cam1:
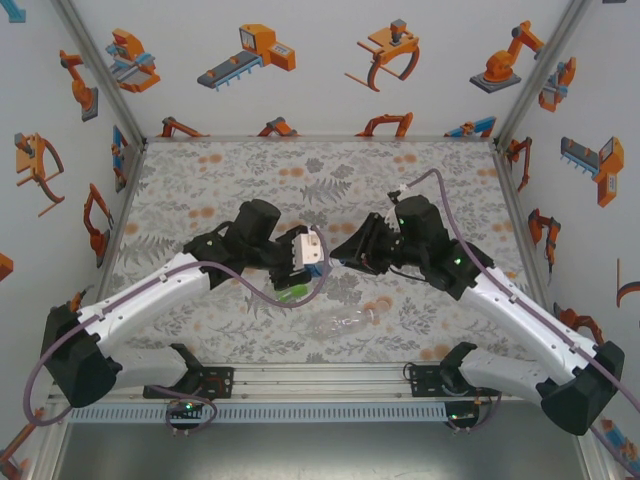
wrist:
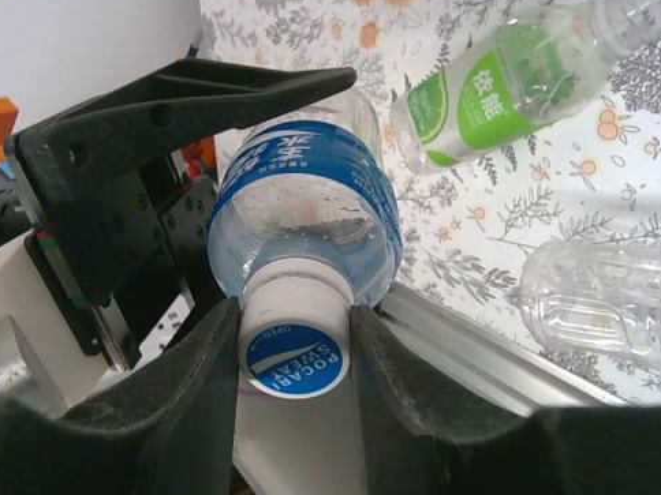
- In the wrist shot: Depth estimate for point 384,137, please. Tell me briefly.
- 45.7 centimetres.
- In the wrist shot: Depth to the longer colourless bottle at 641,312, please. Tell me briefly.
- The camera is 31.8 centimetres from the longer colourless bottle at 641,312.
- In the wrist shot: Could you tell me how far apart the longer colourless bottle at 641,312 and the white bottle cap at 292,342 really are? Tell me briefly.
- Estimated: 26.5 centimetres.
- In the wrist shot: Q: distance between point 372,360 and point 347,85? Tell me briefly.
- Just about 13.5 centimetres.
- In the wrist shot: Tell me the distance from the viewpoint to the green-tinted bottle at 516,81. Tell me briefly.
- Somewhere near 28.2 centimetres.
